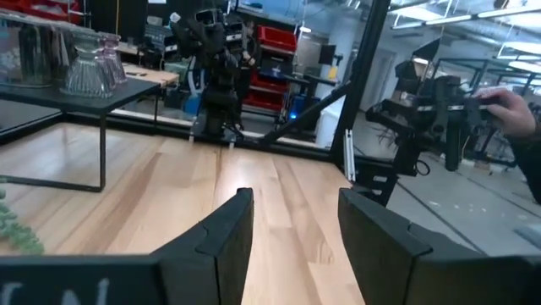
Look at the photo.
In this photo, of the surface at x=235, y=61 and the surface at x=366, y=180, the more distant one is the surface at x=366, y=180.
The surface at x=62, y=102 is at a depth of 0.366 m.
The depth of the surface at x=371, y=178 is 0.844 m.
